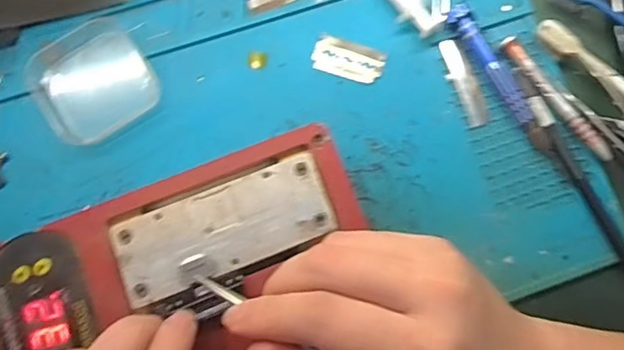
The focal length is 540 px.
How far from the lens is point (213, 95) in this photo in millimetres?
333

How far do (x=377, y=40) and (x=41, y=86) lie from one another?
0.205m

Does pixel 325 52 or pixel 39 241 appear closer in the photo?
pixel 39 241

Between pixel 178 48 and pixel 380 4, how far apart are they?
0.423ft

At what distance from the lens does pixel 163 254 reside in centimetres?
26.5

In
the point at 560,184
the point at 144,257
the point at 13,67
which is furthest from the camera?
the point at 13,67

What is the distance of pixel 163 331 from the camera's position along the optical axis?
0.240 metres

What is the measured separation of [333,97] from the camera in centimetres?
33.1

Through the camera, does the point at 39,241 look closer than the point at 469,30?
Yes

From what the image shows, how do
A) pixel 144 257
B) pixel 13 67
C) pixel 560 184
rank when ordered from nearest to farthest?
pixel 144 257
pixel 560 184
pixel 13 67

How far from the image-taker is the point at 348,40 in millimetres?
335

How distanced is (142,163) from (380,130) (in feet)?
0.468

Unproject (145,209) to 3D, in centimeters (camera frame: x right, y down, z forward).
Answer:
(-7.9, 1.6, 27.0)

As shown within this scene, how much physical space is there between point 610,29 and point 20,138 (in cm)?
37.1

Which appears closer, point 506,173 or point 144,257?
point 144,257

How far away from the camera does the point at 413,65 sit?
32.9 cm

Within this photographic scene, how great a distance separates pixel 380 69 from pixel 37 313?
0.223 meters

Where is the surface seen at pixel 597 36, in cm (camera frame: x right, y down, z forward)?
(18.3, -8.8, 32.6)

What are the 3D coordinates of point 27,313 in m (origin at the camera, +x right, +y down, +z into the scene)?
(-0.131, 0.063, 0.268)

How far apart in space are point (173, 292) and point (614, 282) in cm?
24.5

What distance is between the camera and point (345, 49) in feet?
1.096

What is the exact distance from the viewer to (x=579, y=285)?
30.9cm

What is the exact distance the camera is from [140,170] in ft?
1.075
